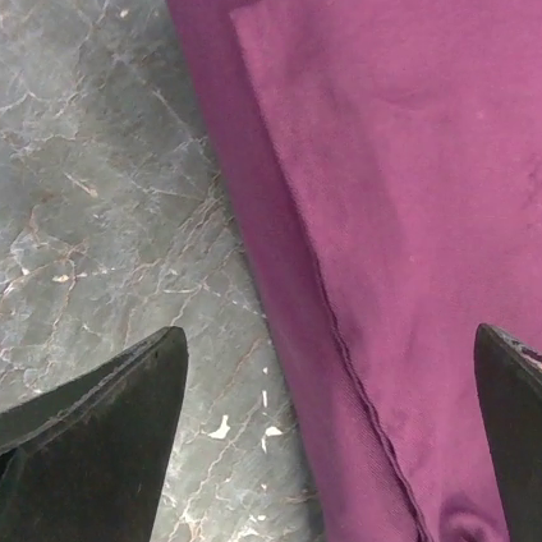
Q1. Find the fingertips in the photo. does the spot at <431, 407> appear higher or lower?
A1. The spot at <431, 407> is lower in the photo.

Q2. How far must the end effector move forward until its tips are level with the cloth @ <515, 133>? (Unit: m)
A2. Something like 0.11 meters.

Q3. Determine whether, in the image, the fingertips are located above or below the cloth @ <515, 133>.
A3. In the image, the fingertips are below the cloth @ <515, 133>.

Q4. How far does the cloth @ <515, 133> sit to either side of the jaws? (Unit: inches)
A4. 3 inches to the right, more or less.

